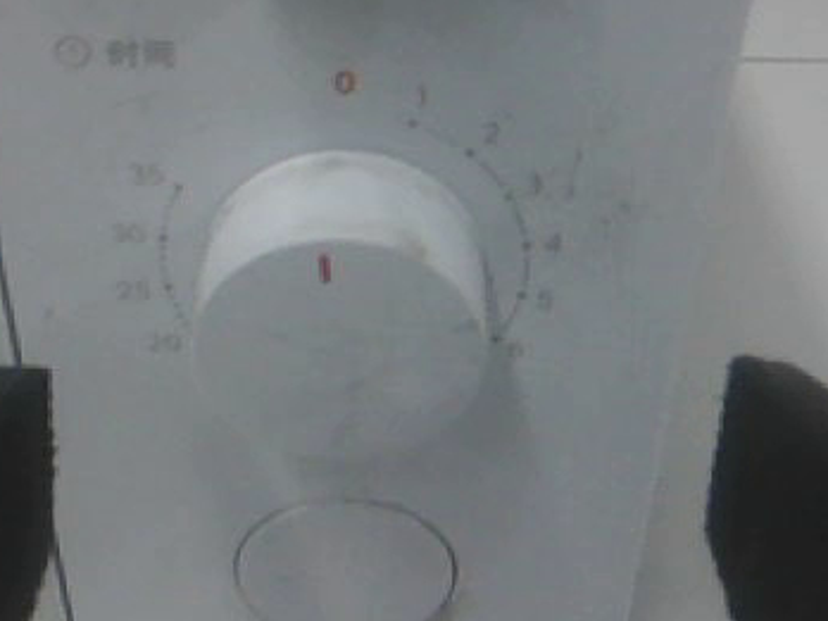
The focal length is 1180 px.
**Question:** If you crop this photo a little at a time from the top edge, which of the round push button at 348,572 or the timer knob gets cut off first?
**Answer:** the timer knob

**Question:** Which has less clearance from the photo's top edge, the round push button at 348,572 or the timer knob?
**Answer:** the timer knob

